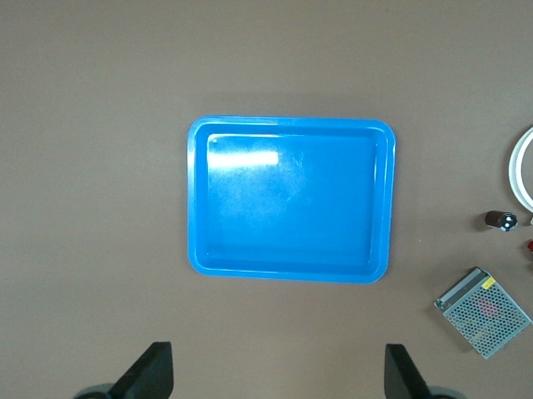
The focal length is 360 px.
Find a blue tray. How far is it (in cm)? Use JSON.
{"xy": [291, 192], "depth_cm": 61.4}
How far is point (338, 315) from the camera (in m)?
0.638
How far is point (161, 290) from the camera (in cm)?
64.7
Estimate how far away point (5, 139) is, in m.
0.626
